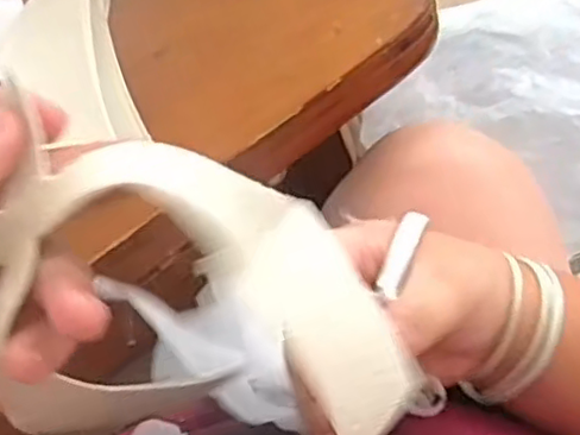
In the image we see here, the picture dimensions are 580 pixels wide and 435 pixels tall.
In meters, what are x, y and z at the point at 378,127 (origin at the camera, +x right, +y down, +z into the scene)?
(0.090, -0.091, 0.787)

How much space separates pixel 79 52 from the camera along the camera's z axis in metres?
0.437

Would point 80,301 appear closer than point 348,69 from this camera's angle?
Yes

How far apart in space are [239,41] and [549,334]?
25.7 cm

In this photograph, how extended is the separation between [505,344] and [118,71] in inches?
10.49

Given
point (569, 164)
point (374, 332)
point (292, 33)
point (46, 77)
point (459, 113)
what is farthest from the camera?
point (459, 113)

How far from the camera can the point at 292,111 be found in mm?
458

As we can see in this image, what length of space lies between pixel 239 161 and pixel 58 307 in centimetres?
25.3

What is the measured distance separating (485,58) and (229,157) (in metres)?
0.359

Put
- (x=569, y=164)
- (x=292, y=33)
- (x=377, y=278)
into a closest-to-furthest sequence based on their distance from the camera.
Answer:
(x=377, y=278), (x=292, y=33), (x=569, y=164)

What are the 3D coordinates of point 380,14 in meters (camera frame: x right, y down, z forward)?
(0.055, -0.124, 0.475)

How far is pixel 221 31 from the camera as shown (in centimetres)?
48.1

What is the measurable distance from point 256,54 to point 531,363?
0.812ft

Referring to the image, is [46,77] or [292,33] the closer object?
[46,77]

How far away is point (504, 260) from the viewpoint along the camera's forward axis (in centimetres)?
35.0

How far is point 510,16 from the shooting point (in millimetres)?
752

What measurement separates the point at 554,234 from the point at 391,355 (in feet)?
0.838

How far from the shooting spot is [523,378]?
13.80 inches

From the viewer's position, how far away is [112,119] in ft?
1.411

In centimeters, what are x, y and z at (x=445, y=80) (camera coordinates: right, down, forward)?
(14.7, -13.0, 73.7)

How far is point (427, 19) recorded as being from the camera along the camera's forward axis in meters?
0.489

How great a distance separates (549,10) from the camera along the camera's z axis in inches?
29.12

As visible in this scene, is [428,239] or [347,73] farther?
[347,73]
